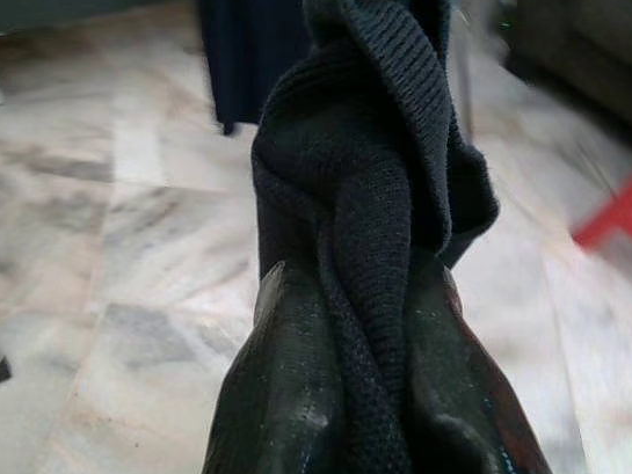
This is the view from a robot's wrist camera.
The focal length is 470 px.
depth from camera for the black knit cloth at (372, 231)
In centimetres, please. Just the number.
6.7
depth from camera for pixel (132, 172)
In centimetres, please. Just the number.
109.0
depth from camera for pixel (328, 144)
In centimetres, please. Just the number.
8.2
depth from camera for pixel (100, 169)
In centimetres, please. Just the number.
108.1
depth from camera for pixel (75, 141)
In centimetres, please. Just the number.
113.1
